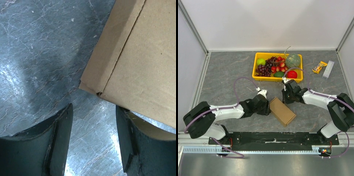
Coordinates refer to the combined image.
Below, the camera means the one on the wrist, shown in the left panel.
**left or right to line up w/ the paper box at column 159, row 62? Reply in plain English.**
The paper box at column 159, row 62 lies to the gripper's right.

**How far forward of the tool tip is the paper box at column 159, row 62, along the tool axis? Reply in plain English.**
Depth-wise, along the approach, the paper box at column 159, row 62 lies in front of the fingers by 1.3 cm.

